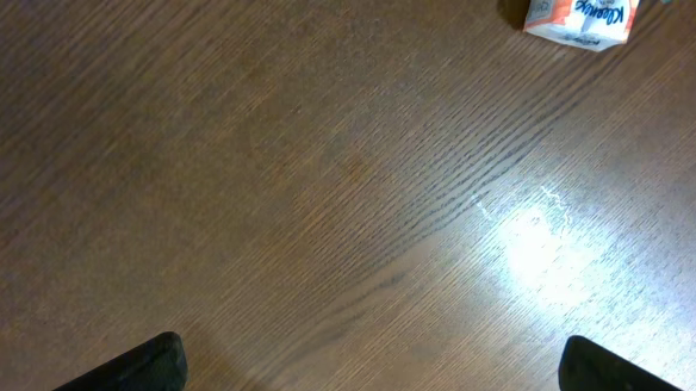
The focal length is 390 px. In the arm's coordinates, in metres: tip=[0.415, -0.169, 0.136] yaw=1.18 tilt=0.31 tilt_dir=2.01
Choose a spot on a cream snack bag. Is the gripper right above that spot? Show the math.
Cream snack bag: pixel (586, 24)
Spot straight below the gripper: (321, 225)
Gap right in the picture ≈ 0.140 m
Gap up in the picture ≈ 0.111 m
Picture right, in the arm's axes = (cos(yaw), sin(yaw)) = (cos(1.18), sin(1.18)) = (0.381, 0.925)
Picture up, in the arm's axes = (-sin(yaw), cos(yaw)) = (-0.925, 0.381)
Move = gap right · picture right + gap up · picture up = 0.140 · (0.381, 0.925) + 0.111 · (-0.925, 0.381) = (-0.049, 0.172) m
Target = tip + move = (0.415, -0.169) + (-0.049, 0.172) = (0.366, 0.003) m
Length of the move = √((-0.049)² + 0.172²) = 0.179 m
Lined up (within 0.02 m)? 0.179 ≥ 0.02, so no
